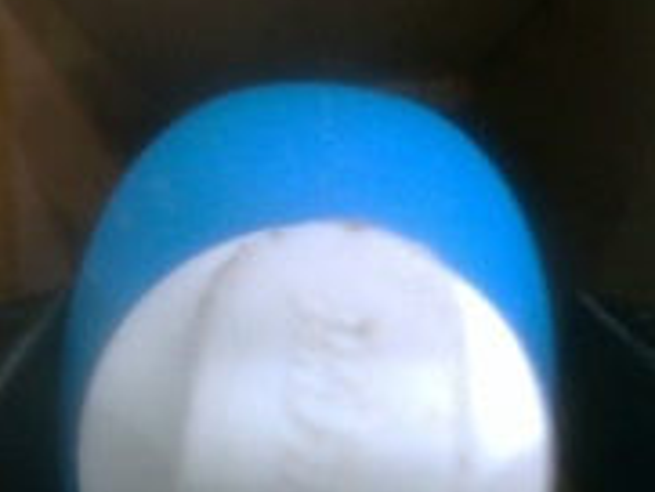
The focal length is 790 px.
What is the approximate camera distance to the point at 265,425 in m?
0.07

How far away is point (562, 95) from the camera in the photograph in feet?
0.50

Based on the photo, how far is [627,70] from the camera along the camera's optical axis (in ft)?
0.41

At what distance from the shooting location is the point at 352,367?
0.227 ft

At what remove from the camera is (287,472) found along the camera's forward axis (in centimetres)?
6.8

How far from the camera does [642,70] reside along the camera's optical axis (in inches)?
4.78

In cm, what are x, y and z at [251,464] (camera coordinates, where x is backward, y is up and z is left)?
(-6.8, -1.9, 0.7)

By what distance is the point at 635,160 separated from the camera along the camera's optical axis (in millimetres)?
124

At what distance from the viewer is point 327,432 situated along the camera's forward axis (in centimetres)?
6.8

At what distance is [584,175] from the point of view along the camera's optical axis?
0.470 ft

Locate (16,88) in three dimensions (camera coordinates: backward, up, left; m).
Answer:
(-0.104, 0.021, 0.042)

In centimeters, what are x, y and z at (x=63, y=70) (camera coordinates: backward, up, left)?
(-11.0, 2.5, 3.7)
